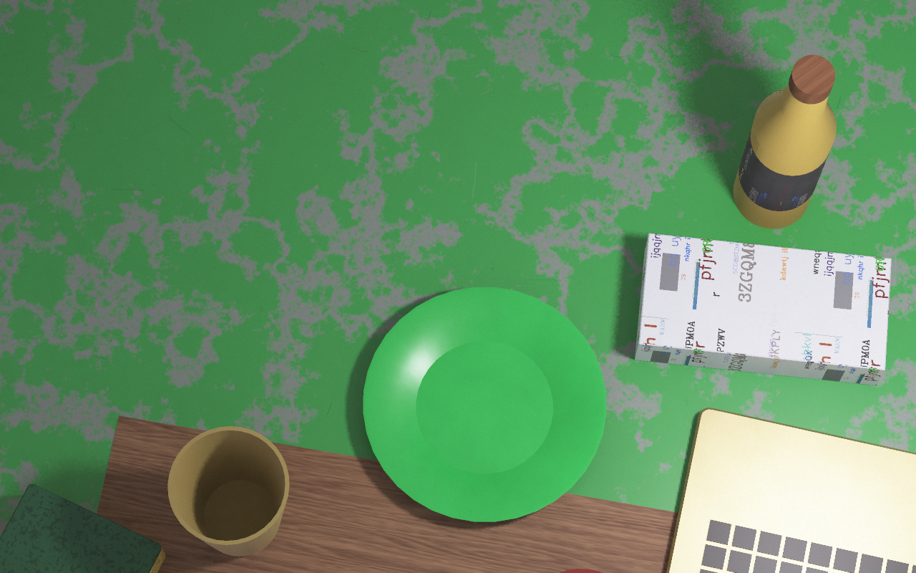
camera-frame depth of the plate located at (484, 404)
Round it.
6 ft from the camera.

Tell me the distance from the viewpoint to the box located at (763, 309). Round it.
Roughly 6 ft.

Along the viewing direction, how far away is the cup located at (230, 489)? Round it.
Around 6 ft.

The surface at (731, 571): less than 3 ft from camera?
no

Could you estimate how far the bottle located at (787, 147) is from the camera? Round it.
About 6 ft from the camera.

